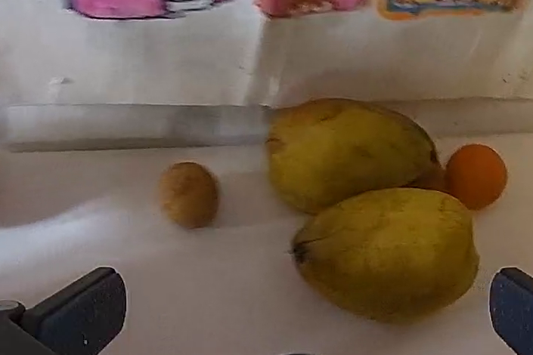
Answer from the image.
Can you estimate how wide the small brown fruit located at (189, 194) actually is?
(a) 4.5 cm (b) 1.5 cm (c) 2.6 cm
c
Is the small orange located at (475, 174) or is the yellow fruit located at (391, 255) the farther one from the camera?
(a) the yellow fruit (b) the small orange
b
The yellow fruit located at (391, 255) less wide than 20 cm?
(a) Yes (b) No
a
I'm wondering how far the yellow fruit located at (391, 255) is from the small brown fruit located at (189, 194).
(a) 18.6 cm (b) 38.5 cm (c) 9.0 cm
c
